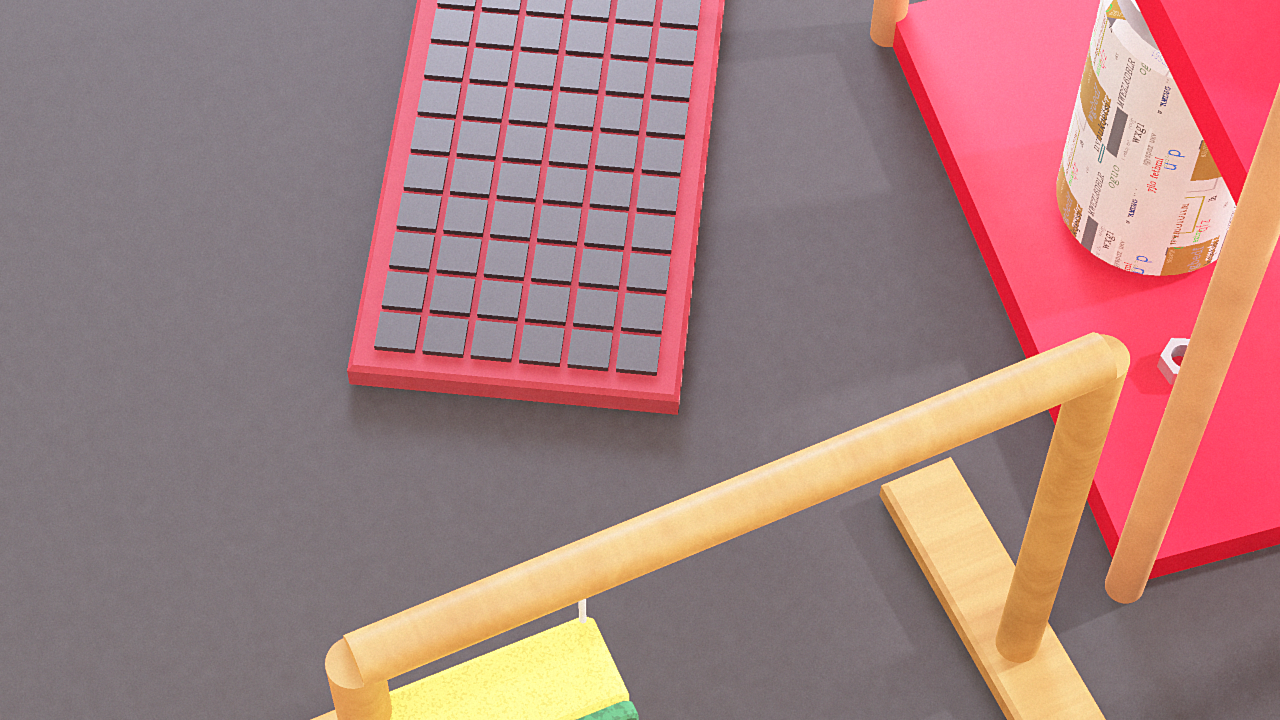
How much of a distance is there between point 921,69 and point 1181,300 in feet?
0.489

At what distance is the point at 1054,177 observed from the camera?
1072 millimetres

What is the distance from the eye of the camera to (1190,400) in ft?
2.831

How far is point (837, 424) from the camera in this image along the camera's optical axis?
1.031m

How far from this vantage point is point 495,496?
1014 mm

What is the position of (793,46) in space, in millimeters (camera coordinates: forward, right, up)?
(1127, 66, 134)

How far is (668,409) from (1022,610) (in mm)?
172

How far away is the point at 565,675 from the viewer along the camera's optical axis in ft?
2.552

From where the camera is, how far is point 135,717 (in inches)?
38.05

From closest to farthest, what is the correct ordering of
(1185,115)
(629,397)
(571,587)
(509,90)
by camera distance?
(571,587)
(1185,115)
(629,397)
(509,90)

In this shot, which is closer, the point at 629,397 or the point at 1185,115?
the point at 1185,115

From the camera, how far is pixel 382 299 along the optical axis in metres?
1.044

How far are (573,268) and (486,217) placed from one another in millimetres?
43

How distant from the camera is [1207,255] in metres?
1.036

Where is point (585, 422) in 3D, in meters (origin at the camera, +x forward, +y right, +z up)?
(1.031, -0.021, -0.024)

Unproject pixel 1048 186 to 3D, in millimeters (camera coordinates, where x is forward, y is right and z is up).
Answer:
(1070, 166, 70)

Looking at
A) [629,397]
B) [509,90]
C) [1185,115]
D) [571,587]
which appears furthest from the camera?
[509,90]

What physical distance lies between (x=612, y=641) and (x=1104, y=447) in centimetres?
20.2

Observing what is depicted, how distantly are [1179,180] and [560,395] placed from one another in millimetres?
250

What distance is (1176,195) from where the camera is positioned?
0.993 meters

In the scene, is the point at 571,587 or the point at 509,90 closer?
the point at 571,587

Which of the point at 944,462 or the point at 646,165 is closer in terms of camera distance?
the point at 944,462

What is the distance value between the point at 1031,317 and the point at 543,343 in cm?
19.2
